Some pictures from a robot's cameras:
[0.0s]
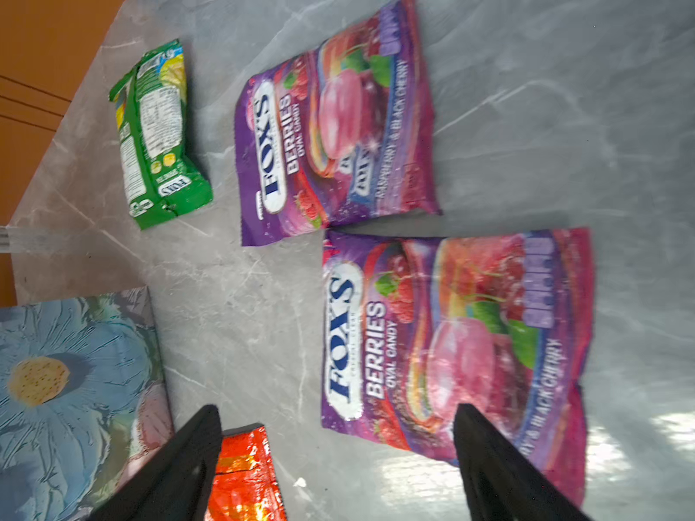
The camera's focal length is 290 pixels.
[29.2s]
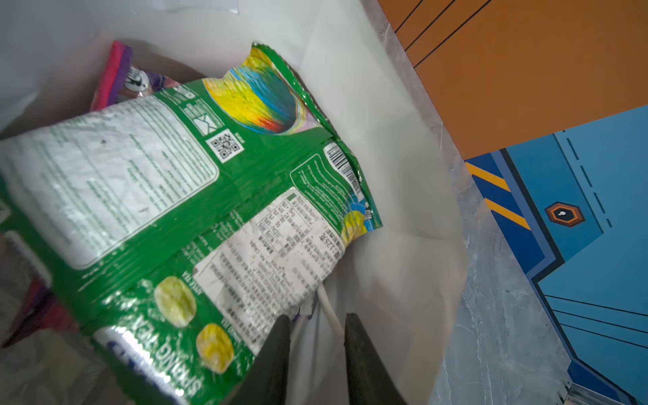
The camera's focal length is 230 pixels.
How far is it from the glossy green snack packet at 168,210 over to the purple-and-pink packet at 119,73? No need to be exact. 7 cm
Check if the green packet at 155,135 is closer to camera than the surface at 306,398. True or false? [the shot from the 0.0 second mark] false
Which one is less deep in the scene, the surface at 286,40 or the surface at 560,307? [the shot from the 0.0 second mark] the surface at 560,307
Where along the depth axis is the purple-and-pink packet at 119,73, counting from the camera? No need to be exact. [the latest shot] 11 cm
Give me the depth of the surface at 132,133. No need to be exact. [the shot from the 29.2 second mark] 9 cm
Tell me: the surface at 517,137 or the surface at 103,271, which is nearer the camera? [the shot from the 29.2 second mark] the surface at 103,271
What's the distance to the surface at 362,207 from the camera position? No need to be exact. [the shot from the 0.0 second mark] 19 cm
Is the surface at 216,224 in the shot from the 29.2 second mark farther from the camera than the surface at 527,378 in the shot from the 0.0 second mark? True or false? false
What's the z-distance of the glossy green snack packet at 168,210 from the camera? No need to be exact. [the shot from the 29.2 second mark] 9 cm
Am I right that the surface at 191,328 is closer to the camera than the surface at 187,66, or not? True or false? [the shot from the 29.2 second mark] true
